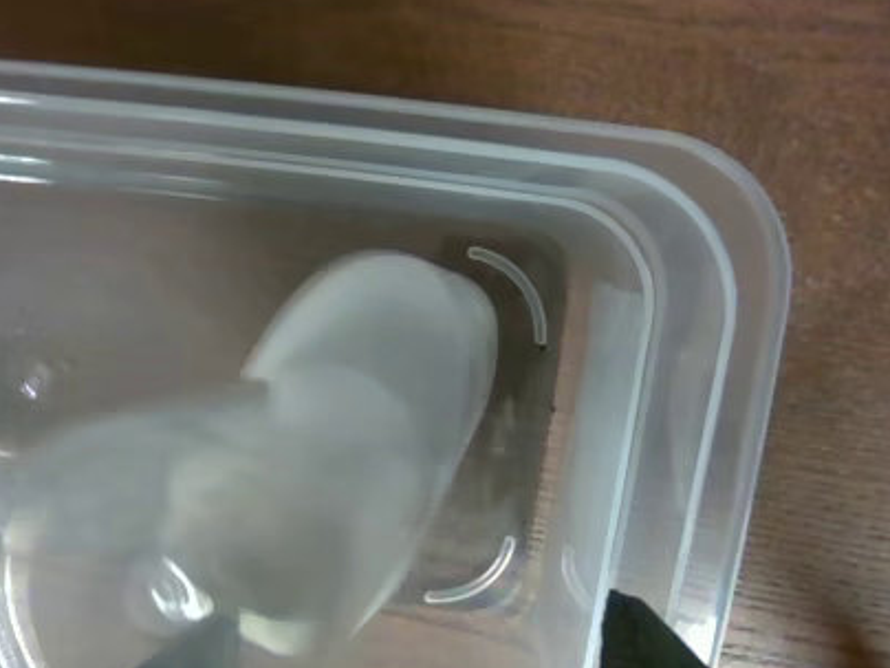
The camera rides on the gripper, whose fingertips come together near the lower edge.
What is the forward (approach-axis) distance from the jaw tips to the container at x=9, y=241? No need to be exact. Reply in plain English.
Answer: Depth-wise, along the approach, the container at x=9, y=241 lies in front of the fingers by 5 in.
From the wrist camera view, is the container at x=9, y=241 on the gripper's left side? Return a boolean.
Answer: True
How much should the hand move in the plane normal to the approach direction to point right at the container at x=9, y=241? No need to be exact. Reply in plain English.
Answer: The sideways and vertical offset from the gripper's axis to the container at x=9, y=241 is 4 in to the left and 1 in up.
